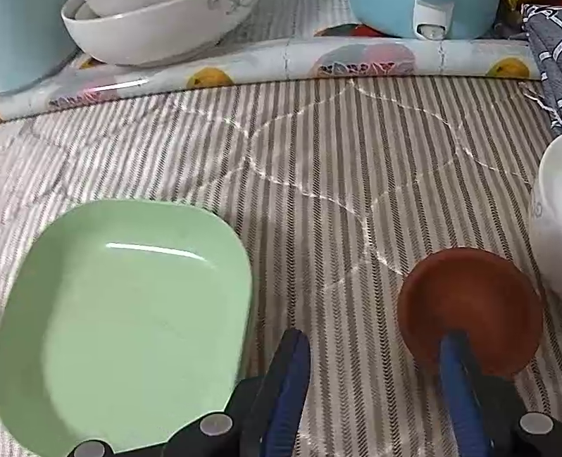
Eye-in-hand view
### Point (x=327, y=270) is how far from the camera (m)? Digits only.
0.239

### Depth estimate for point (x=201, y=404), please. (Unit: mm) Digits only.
194

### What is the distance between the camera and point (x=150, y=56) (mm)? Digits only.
327

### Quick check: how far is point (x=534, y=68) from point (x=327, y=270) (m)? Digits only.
0.248

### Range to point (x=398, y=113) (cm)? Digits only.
30.6

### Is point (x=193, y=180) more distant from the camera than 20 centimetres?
yes

